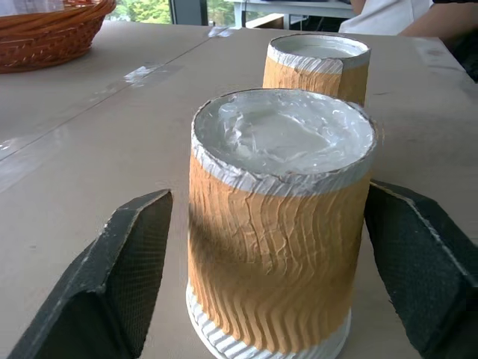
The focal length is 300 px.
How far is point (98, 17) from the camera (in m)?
0.388
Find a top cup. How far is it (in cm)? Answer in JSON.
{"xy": [323, 63], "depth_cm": 14.1}
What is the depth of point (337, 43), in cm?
16.7
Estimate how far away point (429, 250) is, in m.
0.064
